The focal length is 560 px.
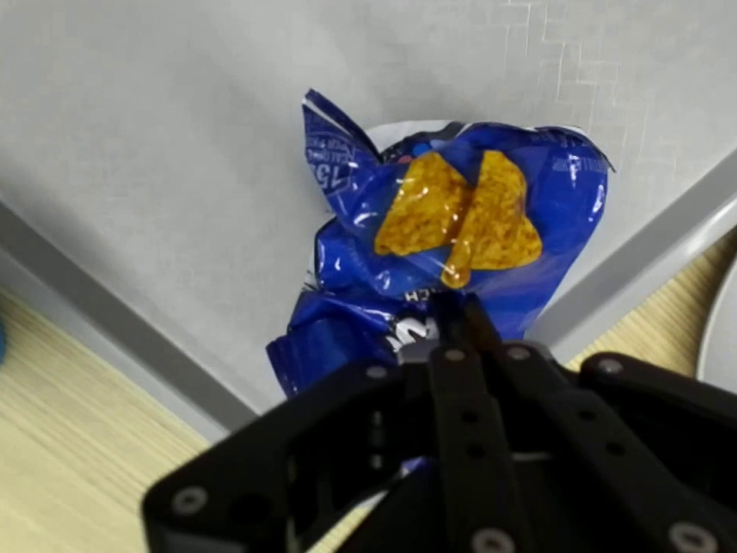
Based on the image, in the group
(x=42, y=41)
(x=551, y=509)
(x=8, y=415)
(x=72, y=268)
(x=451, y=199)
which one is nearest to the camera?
(x=551, y=509)

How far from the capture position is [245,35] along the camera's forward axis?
231 mm

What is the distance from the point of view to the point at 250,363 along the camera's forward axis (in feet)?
0.910

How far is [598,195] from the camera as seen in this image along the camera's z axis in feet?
0.533

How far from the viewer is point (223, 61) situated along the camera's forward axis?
234mm

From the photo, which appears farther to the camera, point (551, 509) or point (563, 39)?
point (563, 39)

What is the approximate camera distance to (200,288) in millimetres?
264

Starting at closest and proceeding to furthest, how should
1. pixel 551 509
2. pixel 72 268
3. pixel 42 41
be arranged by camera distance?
pixel 551 509 < pixel 42 41 < pixel 72 268

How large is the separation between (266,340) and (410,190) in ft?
0.468

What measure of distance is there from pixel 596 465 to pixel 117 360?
22.9 cm

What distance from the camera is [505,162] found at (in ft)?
0.515

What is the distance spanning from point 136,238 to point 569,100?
20.3cm

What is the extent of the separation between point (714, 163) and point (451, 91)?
0.408 ft

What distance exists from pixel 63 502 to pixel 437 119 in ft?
0.917

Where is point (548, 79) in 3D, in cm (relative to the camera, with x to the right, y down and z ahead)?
(7.7, -8.5, 24.2)

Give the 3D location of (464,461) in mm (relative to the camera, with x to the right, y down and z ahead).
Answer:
(14, 28, 85)

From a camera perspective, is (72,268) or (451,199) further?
(72,268)

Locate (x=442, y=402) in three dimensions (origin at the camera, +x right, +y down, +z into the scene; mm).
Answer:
(13, 23, 101)

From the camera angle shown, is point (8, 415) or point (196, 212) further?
point (8, 415)

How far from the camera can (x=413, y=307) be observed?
16.4 centimetres

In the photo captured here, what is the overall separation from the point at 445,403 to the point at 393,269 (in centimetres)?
6.7

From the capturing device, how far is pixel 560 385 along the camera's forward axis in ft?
0.367

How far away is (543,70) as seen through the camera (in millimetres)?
241
